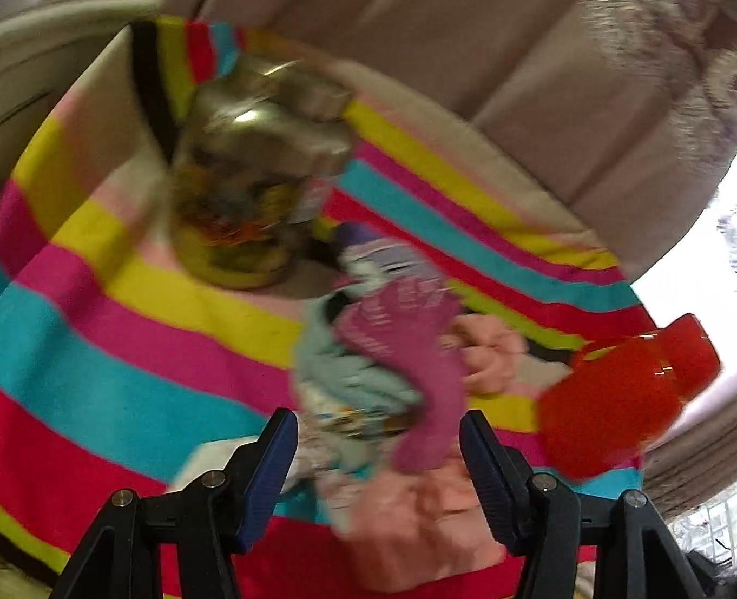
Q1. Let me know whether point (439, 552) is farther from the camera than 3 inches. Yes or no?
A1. Yes

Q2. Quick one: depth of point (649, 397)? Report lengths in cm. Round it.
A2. From the lens, point (649, 397) is about 22 centimeters away.

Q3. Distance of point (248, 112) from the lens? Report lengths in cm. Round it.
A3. Seen from the camera, point (248, 112) lies at a depth of 16 centimeters.

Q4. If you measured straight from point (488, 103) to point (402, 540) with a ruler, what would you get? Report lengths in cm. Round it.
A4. The distance of point (488, 103) from point (402, 540) is about 59 centimeters.

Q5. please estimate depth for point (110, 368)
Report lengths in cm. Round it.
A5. From the viewpoint of this photo, point (110, 368) is 16 centimeters away.

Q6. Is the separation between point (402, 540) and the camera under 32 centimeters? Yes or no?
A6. Yes

